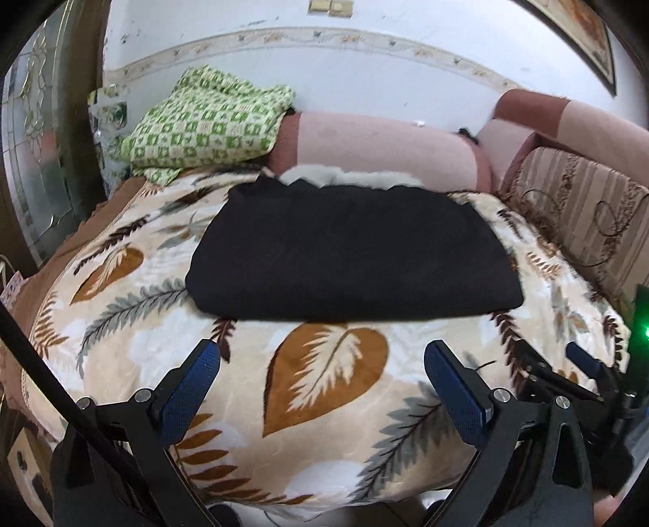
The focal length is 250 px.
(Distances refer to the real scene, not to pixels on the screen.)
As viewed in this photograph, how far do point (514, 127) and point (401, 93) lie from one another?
0.504 meters

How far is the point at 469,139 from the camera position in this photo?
805 mm

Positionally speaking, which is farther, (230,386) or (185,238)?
(185,238)

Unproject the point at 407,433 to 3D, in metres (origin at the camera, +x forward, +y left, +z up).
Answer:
(0.188, -0.079, -0.153)

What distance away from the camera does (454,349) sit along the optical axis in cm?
26.1

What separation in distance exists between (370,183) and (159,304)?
0.459m

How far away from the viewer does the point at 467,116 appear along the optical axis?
82.7 cm

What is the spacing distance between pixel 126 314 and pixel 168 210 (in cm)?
33.3

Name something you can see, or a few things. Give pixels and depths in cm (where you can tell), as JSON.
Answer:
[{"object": "green checked pillow", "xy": [206, 121], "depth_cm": 53.8}, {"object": "black garment", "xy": [348, 250], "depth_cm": 27.9}, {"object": "glass door", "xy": [35, 142]}, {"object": "leaf-patterned blanket", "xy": [325, 388], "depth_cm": 22.1}]

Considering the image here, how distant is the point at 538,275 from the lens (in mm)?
401

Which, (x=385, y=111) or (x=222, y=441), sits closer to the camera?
(x=222, y=441)

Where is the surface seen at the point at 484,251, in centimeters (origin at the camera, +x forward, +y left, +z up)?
(31.4, -23.9, 2.9)

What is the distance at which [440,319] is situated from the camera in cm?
30.2

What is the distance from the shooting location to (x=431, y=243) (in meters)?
0.296

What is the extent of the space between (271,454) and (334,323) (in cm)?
16.5

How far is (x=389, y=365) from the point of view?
24.4 centimetres

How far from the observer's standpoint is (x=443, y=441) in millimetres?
179

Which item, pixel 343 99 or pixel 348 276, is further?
pixel 343 99
